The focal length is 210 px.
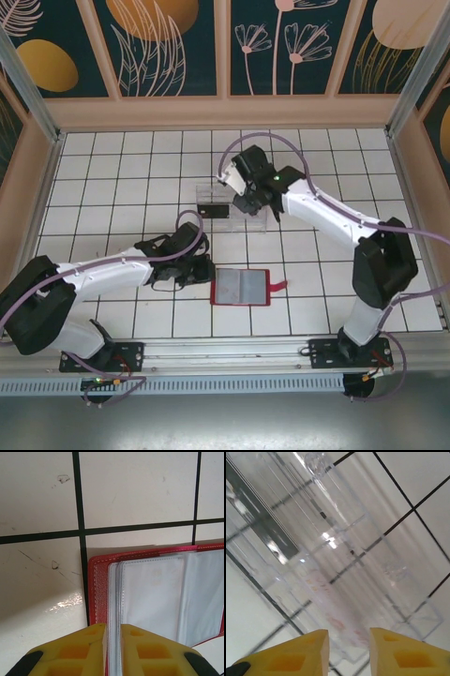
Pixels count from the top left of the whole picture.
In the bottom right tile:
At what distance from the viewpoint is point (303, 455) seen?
0.756 feet

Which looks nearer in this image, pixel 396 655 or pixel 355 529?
pixel 396 655

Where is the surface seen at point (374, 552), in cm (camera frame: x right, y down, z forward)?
(4.3, -1.4, 25.1)

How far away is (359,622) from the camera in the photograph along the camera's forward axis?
244 millimetres

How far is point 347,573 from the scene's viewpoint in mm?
241

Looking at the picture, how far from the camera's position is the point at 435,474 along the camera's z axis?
0.909 feet

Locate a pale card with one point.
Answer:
(334,616)

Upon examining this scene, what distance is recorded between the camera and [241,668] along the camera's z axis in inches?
2.46

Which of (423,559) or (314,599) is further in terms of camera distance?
(423,559)

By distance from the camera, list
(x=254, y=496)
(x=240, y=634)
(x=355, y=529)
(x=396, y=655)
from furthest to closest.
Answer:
(x=355, y=529) → (x=240, y=634) → (x=254, y=496) → (x=396, y=655)

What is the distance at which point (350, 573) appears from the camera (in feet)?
0.794

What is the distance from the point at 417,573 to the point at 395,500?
97 millimetres

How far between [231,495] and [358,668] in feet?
0.750

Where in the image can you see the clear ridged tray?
(398, 586)

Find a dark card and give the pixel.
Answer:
(253, 519)

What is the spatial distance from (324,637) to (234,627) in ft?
0.538

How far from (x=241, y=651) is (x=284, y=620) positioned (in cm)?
5.0

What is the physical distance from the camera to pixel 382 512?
0.255 metres

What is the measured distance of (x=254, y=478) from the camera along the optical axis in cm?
21.7

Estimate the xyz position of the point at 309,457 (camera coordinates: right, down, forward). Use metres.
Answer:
(-0.031, -0.118, 0.232)
